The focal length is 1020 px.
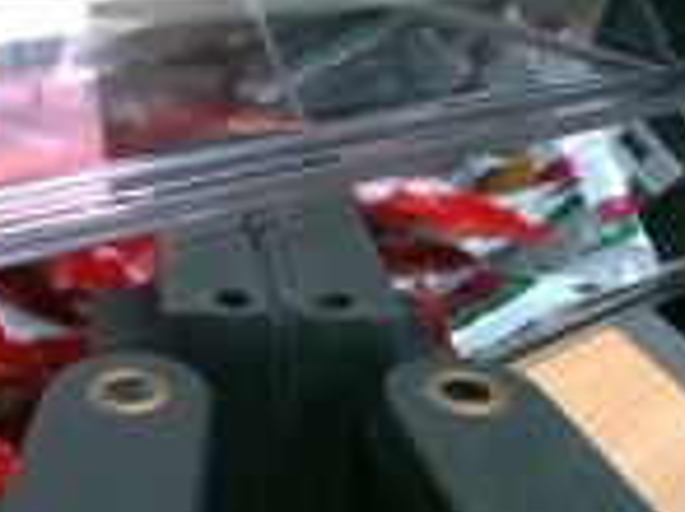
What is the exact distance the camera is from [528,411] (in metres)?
0.079

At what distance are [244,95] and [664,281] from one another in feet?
0.383

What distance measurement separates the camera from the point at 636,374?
57.5cm

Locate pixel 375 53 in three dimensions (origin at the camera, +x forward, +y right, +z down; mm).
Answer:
(222, 6, -44)

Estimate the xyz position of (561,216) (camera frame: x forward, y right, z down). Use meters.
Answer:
(0.248, 0.050, -0.009)

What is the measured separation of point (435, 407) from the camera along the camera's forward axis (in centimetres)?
7.8

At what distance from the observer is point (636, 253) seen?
259 millimetres

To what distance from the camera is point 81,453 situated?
6.8 cm

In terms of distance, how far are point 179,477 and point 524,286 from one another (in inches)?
6.82

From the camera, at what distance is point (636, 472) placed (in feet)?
1.693

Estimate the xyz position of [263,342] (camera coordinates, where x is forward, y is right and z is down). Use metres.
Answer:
(0.089, -0.007, 0.008)

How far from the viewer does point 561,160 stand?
0.246 metres

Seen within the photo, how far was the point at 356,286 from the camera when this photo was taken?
9.5 centimetres

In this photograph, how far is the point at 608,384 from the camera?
55.8cm
